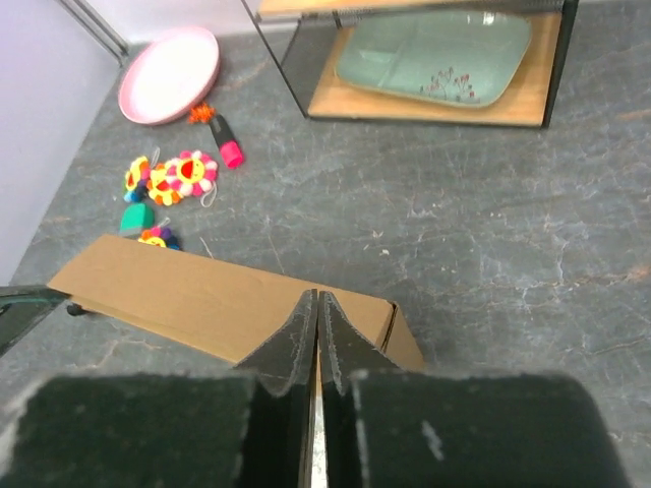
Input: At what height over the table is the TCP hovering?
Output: 26.9 cm
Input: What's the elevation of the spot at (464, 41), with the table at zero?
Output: 3.0 cm
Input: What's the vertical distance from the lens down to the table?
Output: 40.5 cm
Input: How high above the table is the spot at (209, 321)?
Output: 19.3 cm
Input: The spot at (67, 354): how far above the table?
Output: 0.0 cm
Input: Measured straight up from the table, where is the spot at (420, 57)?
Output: 2.7 cm
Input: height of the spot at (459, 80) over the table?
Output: 2.5 cm
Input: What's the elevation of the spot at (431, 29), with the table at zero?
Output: 3.3 cm
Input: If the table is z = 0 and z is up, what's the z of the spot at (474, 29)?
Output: 3.4 cm
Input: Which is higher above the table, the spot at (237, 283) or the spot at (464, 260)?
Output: The spot at (237, 283)
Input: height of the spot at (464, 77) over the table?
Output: 2.5 cm
